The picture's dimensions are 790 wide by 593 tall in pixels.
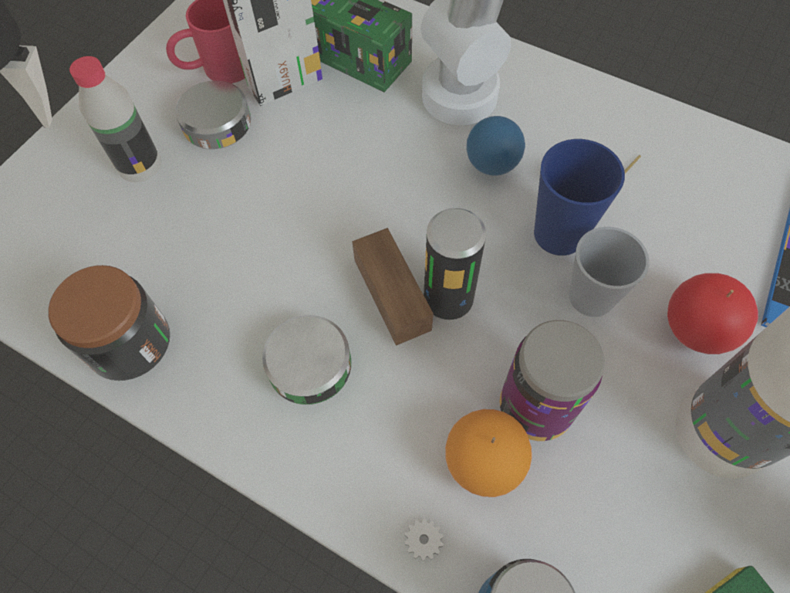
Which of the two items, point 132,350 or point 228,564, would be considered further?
point 228,564

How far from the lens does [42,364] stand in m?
0.685

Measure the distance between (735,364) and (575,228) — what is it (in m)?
0.206

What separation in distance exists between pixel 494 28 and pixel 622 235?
26.3 centimetres

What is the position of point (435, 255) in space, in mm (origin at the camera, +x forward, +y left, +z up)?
(594, -36, 37)

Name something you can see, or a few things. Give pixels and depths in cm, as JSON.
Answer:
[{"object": "box", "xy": [364, 38], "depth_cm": 78.9}, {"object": "mug", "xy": [209, 42], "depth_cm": 80.2}]

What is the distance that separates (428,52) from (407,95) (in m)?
0.079

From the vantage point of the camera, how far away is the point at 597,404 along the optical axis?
25.78 inches

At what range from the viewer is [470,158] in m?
0.757

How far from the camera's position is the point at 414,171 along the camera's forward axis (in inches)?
31.09

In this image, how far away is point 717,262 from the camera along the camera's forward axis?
72.6cm

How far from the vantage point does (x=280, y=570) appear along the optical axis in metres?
1.237

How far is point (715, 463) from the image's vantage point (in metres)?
0.601

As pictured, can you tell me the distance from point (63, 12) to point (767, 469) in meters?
2.106

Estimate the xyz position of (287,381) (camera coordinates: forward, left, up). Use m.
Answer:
(0.634, 0.102, -0.080)

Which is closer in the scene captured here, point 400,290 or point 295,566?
point 400,290

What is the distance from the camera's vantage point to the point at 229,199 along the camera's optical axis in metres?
0.776
